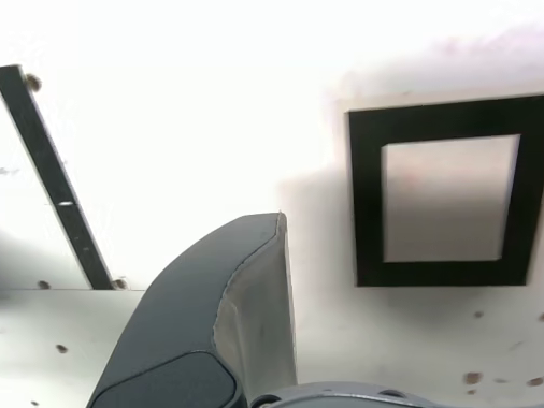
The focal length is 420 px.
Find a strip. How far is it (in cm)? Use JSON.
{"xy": [9, 78], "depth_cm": 22.7}
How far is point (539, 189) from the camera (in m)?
0.208
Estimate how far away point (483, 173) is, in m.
0.209
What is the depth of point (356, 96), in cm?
20.0
